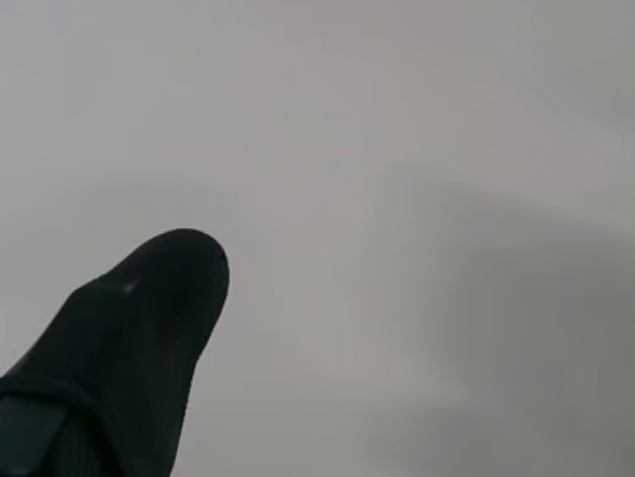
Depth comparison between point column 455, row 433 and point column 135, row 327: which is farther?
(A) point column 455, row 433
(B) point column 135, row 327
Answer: A
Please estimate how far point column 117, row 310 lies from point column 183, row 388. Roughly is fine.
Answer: 0.02 metres
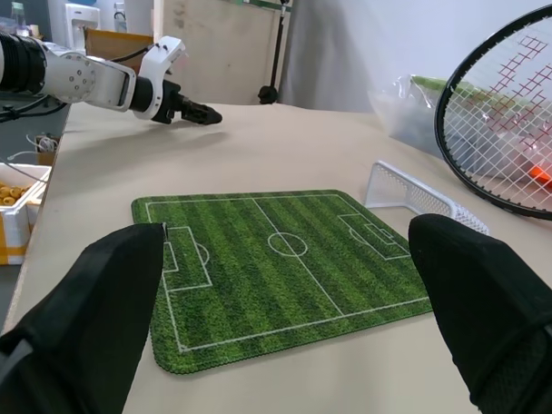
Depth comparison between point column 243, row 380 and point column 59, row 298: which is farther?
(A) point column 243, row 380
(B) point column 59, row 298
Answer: A
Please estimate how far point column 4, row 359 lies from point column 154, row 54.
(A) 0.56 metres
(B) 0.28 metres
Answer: A
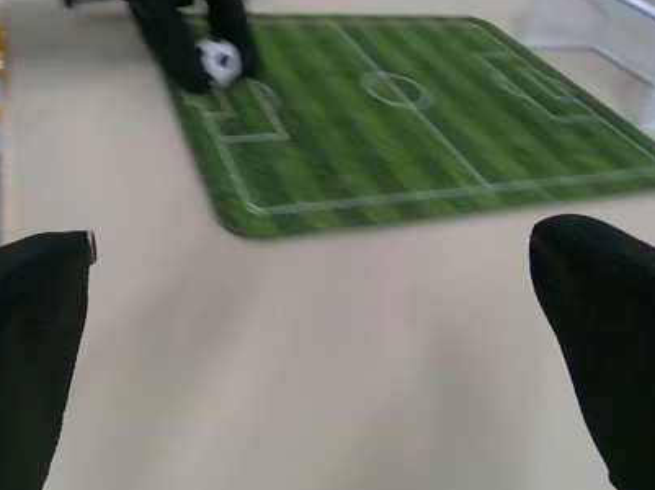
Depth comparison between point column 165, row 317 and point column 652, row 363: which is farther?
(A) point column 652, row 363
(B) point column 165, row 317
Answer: B
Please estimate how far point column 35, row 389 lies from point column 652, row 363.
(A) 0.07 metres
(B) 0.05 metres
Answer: A
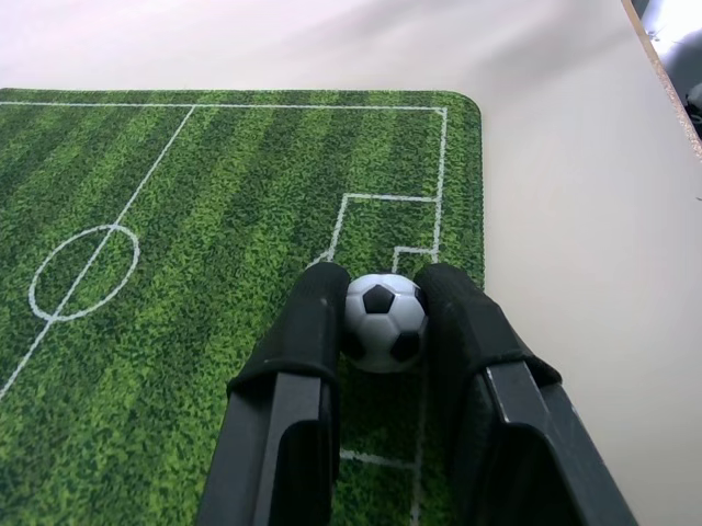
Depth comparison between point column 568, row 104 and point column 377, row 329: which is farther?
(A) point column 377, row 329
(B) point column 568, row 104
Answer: B
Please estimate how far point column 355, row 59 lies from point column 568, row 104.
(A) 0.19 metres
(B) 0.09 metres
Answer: B
